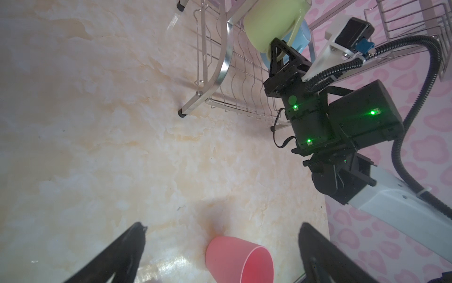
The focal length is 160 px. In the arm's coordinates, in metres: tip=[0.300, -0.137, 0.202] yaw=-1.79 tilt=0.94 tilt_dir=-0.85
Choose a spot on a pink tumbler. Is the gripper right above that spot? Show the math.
Pink tumbler: pixel (238, 260)
Spot straight below the gripper: (137, 203)
Offset right in the picture ≈ 0.124 m
Offset up in the picture ≈ -0.076 m
Picture right, in the arm's axes = (cos(yaw), sin(yaw)) = (cos(-1.79), sin(-1.79)) = (-0.217, -0.976)
Picture up, in the arm's axes = (-sin(yaw), cos(yaw)) = (0.976, -0.217)
Move = offset right × picture right + offset up × picture up = 0.124 × (-0.217, -0.976) + (-0.076) × (0.976, -0.217) = (-0.101, -0.105) m
New position = tip + move = (0.300, -0.137) + (-0.101, -0.105) = (0.199, -0.242) m
Distance to move = √((-0.101)² + (-0.105)²) = 0.146 m
Lined up (within 0.02 m)? 0.146 ≥ 0.02, so no
